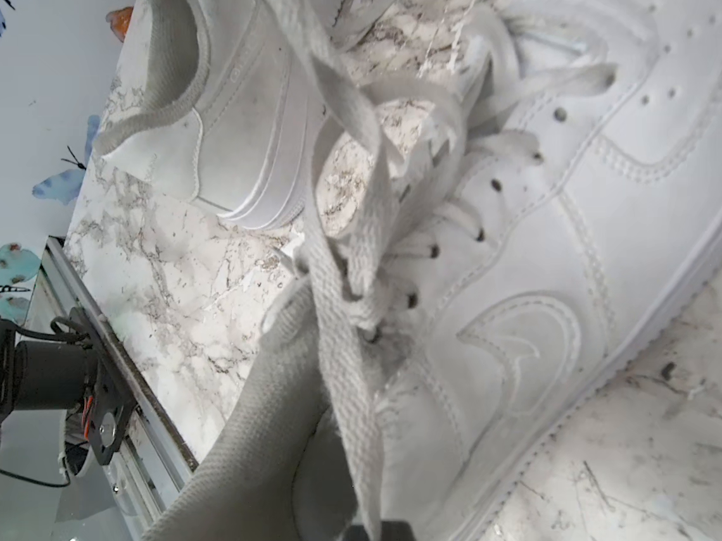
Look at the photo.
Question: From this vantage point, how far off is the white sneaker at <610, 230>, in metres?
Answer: It's about 0.118 metres away.

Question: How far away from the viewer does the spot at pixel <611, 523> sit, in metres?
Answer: The depth is 0.145 metres.

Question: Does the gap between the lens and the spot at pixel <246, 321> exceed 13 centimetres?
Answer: yep

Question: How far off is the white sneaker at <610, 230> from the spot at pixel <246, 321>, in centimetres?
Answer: That's roughly 24.4 centimetres.

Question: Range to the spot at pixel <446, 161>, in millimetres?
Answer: Approximately 114 millimetres.

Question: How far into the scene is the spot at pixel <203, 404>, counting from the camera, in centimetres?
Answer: Roughly 32.1 centimetres.

